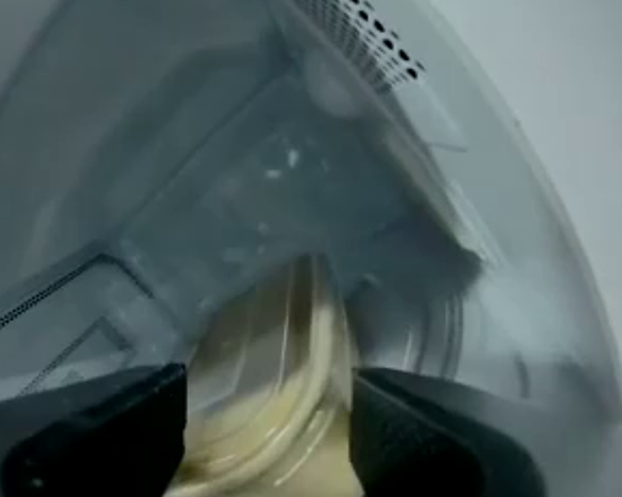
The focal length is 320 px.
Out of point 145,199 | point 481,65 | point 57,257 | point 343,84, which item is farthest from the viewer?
point 145,199

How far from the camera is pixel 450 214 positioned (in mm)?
121

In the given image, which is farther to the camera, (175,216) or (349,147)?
(175,216)

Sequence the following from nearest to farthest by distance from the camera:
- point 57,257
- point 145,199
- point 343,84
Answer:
point 343,84 < point 57,257 < point 145,199

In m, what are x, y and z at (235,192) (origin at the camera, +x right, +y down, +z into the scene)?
(-0.075, -0.056, 0.315)

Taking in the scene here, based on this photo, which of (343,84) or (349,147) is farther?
(349,147)

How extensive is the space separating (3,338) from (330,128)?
323mm

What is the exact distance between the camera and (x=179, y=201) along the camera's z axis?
0.319m

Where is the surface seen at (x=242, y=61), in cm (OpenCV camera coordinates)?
(-4.2, -12.2, 18.7)

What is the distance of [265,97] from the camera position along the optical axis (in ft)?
0.885

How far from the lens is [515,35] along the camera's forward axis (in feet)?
0.115

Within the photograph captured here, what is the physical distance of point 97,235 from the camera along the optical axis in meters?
0.274

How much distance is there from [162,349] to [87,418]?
1.023 ft

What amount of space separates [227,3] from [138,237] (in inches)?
11.61

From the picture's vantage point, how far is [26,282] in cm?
20.7

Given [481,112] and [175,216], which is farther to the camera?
[175,216]

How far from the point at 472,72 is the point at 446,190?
0.070 meters

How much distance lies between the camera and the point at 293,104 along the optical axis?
27.4cm

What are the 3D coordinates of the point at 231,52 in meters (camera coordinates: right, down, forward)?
(-0.044, -0.113, 0.163)

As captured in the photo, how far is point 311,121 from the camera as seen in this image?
280mm

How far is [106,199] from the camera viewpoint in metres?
0.225

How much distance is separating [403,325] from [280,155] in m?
0.193

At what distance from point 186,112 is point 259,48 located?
0.073 meters
